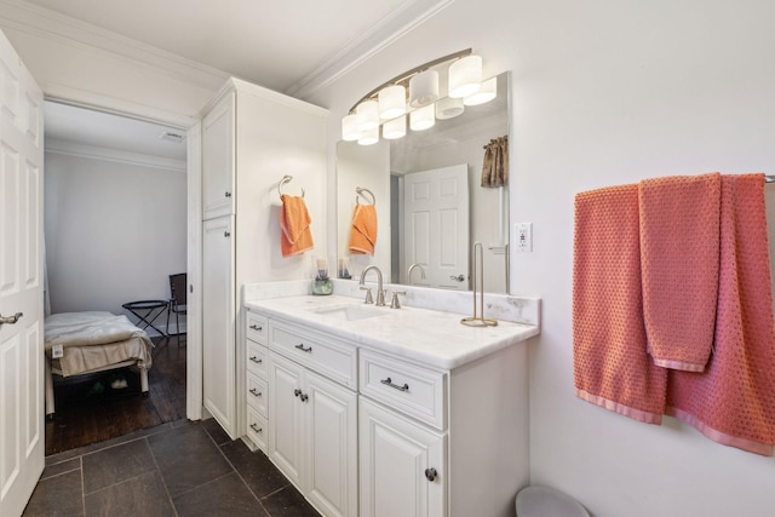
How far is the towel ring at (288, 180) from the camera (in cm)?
221.5
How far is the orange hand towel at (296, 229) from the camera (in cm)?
218.4
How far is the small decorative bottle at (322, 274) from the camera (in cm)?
232.4
